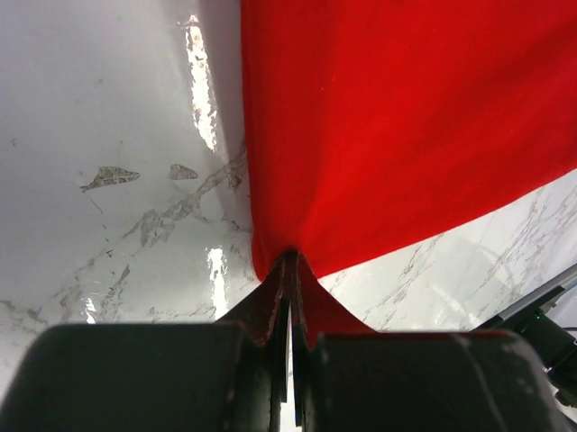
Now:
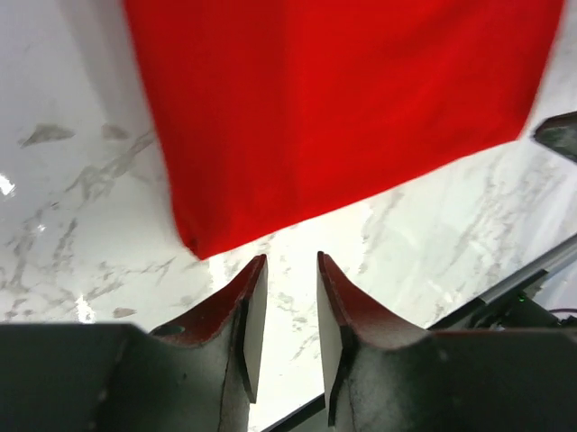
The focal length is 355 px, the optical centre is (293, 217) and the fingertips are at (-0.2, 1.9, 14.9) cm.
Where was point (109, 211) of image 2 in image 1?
[166, 256]
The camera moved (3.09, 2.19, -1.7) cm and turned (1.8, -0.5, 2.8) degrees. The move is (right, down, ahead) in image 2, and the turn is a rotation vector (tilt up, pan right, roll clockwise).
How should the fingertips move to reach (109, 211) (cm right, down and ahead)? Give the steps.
In image 1: (166, 256)
Lens distortion: small
Corrected for the turn = (166, 256) rotated by (-1.8, 0.5, -2.8) degrees = (171, 273)
Parallax in x = 171 - 109 = 62 px
Pixels from centre = 171 - 293 = -122 px
Depth = (focal length * move right - pixels from centre * move ahead) / parallax = (355 * 3.09 - (-122) * (-1.7)) / 62 = (1096.95 - 207.4) / 62 = 889.55 / 62 = 14.3 cm
Right of the camera = (x - centre x) * depth / focal length = (109 - 293) * 14.3 / 355 = -7.4 cm
Down from the camera = (y - centre y) * depth / focal length = (211 - 217) * 14.3 / 355 = -0.2 cm
From the fingertips = (right, down, depth) - fingertips = (-7.4, -0.2, 14.3) - (-0.2, 1.9, 14.9) = (-7.2, -2.1, -0.6) cm
Would the fingertips close on that exact spot? no
